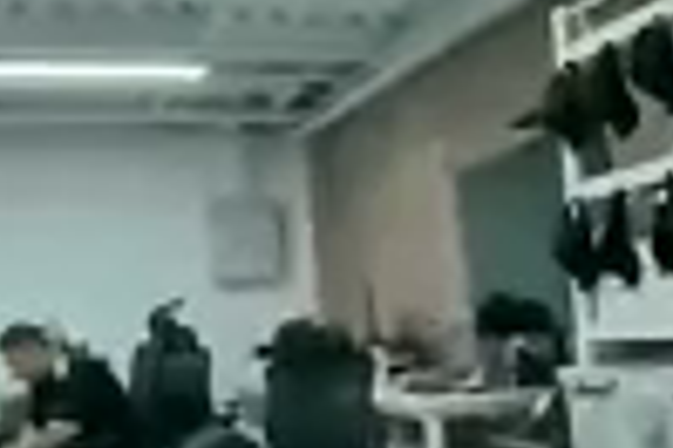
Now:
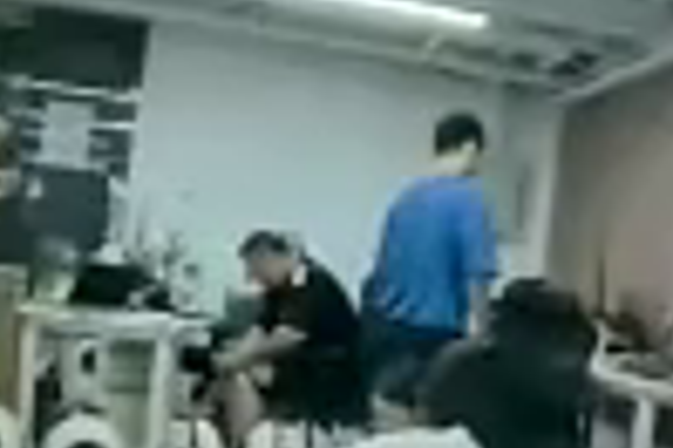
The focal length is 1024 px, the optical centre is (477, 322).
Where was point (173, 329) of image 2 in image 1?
out of view
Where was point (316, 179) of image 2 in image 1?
[65, 261]
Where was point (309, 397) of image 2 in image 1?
out of view
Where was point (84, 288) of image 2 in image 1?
out of view
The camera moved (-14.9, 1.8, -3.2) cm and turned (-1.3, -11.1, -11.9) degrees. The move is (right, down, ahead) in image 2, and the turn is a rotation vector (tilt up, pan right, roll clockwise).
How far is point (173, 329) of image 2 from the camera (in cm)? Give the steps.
Same point in image 1: out of view, so can't triangulate
Depth ≈ 377.6 cm
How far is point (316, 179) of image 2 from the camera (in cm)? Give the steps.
Same point in image 1: (65, 261)
Lens distortion: too large to triangulate
Depth ≈ 509.7 cm
